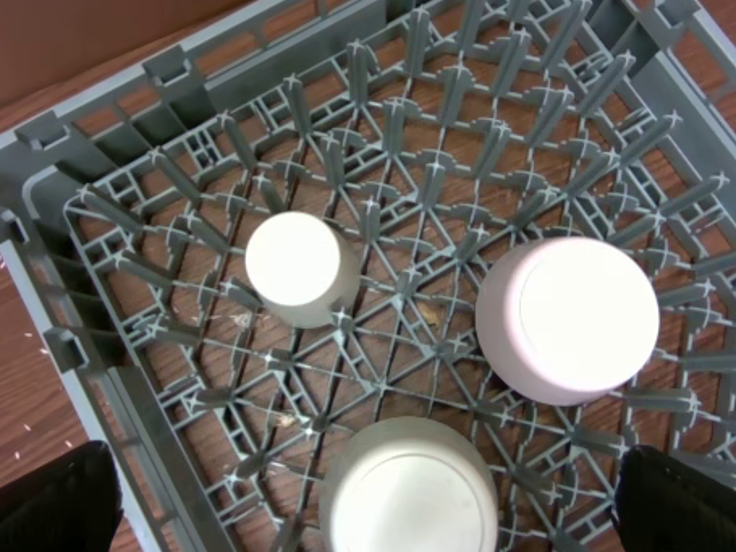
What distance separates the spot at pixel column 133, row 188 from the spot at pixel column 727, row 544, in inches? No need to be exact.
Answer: 17 inches
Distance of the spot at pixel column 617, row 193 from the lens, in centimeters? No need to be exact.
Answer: It's about 43 centimeters away.
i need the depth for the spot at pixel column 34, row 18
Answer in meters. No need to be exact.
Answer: Somewhere near 0.40 meters.
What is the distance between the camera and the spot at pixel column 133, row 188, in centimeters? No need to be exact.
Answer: Somewhere near 43 centimeters.
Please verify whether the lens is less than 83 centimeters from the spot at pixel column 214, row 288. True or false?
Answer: True.
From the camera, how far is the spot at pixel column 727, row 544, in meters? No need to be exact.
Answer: Estimated at 0.07 meters.
